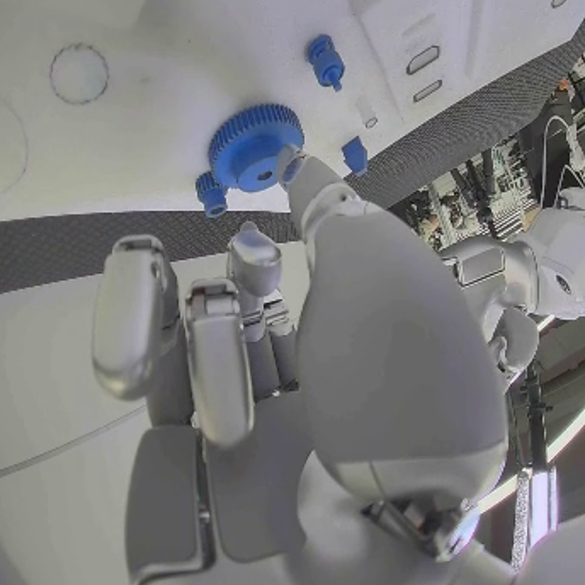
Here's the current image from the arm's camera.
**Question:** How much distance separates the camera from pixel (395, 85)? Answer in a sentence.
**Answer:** Pixel (395, 85) sits 11.9 cm from the camera.

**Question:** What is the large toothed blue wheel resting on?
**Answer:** It is resting on a white surface.

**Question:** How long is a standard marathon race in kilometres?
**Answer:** A standard marathon is about 42.195 kilometres long.

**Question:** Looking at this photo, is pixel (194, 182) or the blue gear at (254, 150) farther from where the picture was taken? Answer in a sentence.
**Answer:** Of pixel (194, 182) and the blue gear at (254, 150), the one farther from the camera is pixel (194, 182).

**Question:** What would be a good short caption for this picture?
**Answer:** Robot hand reaching toward blue gears

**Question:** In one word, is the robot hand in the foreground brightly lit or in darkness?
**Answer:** Bright

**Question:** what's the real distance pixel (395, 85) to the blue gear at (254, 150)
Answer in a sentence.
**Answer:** The Euclidean distance from pixel (395, 85) to the blue gear at (254, 150) measures 10.2 cm.

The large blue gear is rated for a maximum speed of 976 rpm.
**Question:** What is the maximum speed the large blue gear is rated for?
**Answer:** The large blue gear is rated for a maximum of 976 rpm.

